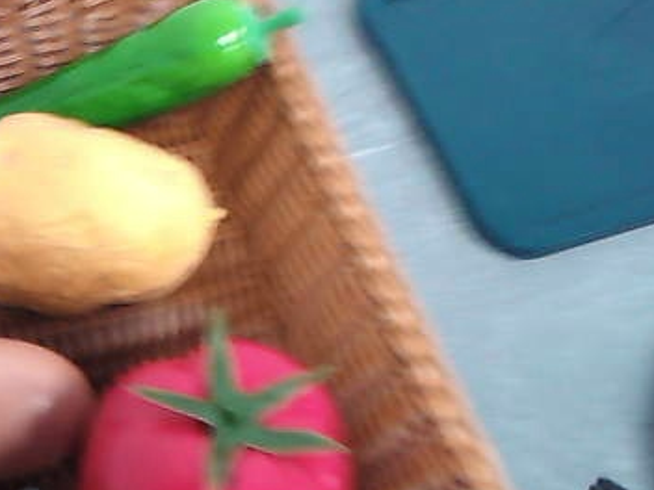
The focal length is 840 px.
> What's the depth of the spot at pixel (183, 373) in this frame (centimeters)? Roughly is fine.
24 cm
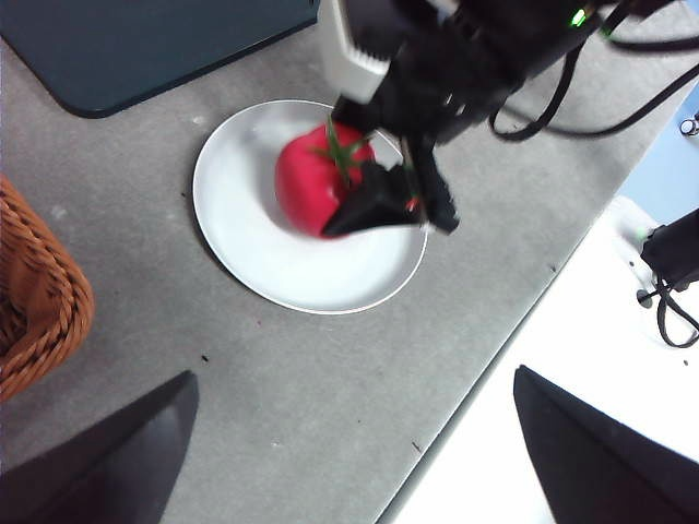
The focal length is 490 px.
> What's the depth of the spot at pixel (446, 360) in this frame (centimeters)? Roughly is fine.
39 cm
